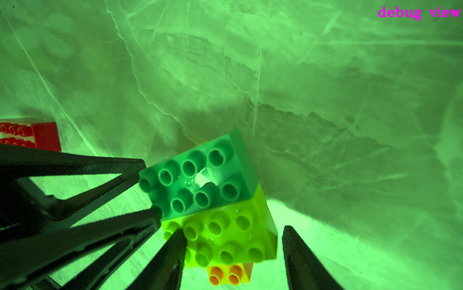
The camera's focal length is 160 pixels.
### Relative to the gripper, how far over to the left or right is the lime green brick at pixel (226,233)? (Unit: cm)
0.3 to the left

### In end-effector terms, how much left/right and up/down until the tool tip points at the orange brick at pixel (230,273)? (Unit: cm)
0.0 to the left, then 2.4 down

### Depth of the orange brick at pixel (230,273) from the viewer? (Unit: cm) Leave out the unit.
10.1

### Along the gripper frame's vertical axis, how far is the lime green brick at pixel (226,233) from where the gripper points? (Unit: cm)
1.0 up

